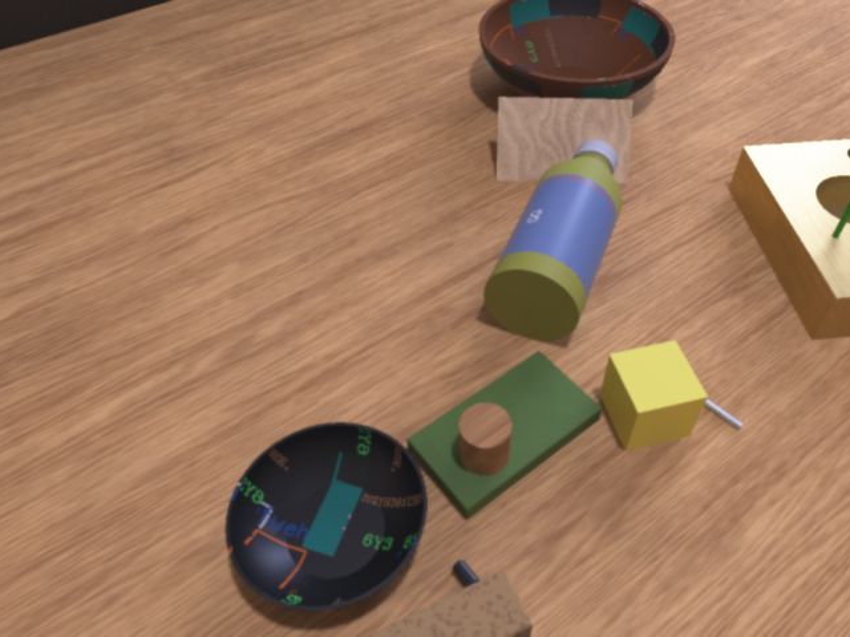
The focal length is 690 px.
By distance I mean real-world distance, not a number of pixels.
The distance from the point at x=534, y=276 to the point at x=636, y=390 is 8 centimeters.
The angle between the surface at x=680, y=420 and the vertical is 0°.
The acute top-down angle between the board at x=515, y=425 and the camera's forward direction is 57°.
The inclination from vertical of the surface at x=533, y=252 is 80°.
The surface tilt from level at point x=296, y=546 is 0°.
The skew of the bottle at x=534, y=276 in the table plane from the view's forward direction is 27°.
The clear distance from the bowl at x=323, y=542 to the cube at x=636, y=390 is 11 centimeters.
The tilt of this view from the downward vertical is 41°.
